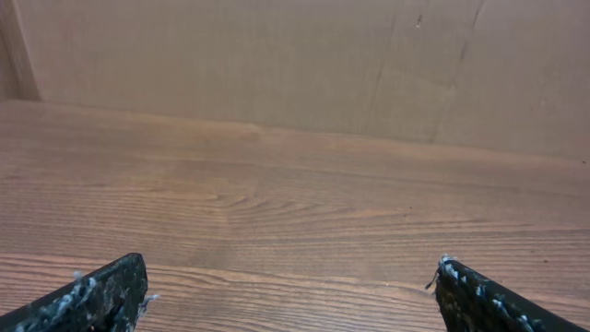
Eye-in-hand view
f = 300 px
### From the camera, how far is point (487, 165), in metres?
Looks like 0.569 m.

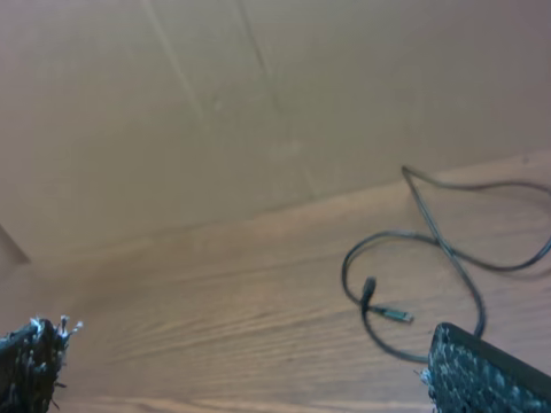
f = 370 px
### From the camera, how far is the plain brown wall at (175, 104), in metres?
Looks like 0.637 m.

